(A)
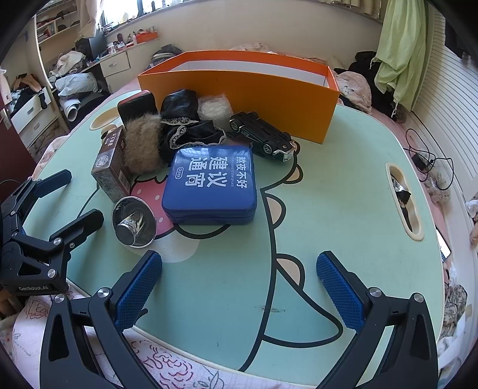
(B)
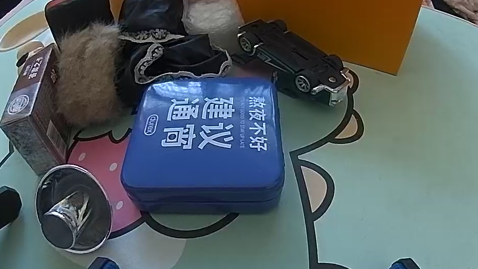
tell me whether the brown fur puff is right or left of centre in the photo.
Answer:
left
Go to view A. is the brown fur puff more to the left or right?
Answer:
left
